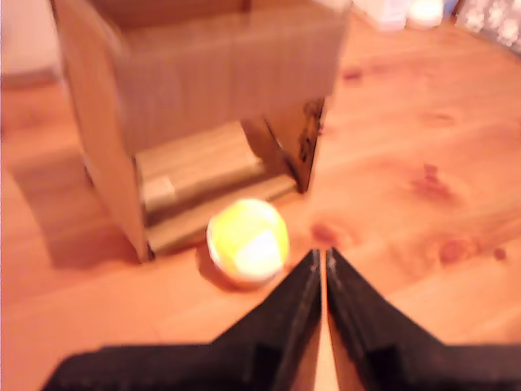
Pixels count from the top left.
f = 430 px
Query: I'm about to grab the footbag at <248, 239>. How wide is it?
Result: 5.8 cm.
Query: Of the tower at <194, 88> and the footbag at <248, 239>, which is a longer way from the camera?
Result: The footbag.
